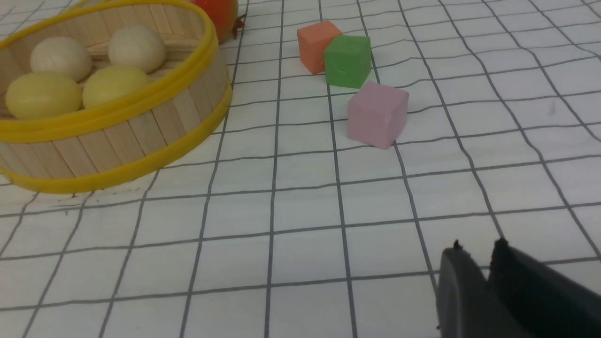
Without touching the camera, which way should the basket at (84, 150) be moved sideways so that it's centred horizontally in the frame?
right
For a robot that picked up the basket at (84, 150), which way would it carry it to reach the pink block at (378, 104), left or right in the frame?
right
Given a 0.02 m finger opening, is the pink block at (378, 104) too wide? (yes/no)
Yes
